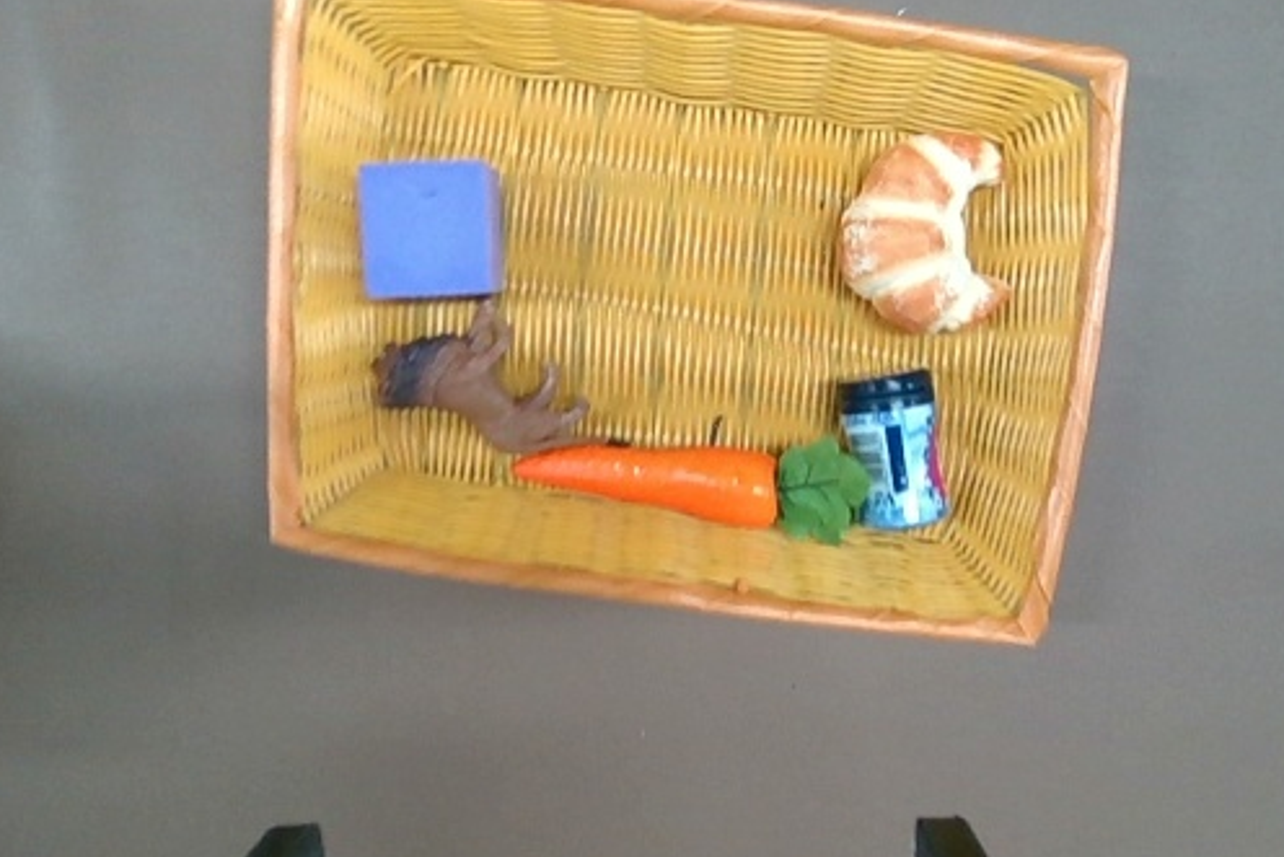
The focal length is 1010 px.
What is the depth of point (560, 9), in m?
0.46
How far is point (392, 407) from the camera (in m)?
0.53
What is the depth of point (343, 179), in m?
0.49
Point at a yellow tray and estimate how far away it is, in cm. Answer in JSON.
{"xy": [301, 234], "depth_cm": 47.4}
